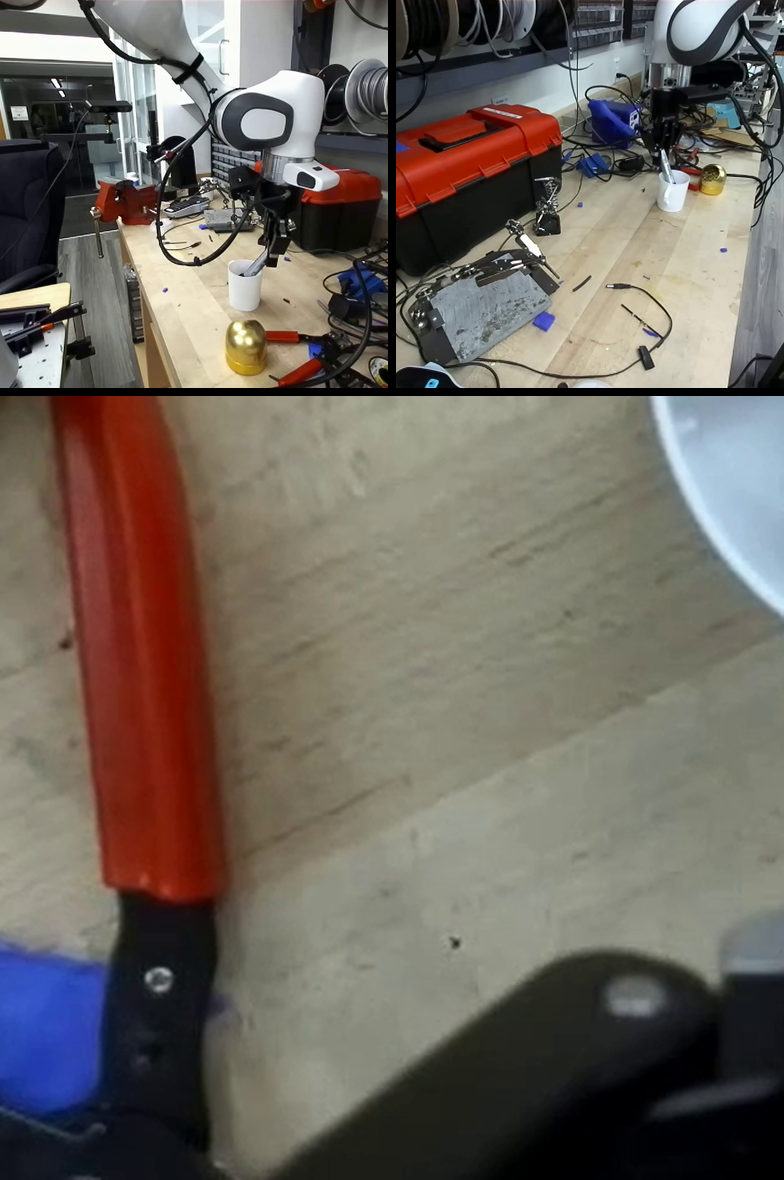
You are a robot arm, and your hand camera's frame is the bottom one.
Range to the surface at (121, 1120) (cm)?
around 28.2 centimeters
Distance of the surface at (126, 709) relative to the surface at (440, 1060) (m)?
around 0.151 meters
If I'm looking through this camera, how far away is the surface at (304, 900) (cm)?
around 27.9 centimeters
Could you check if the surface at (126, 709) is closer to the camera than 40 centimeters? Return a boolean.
true
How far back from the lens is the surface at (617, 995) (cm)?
around 11.8 centimeters
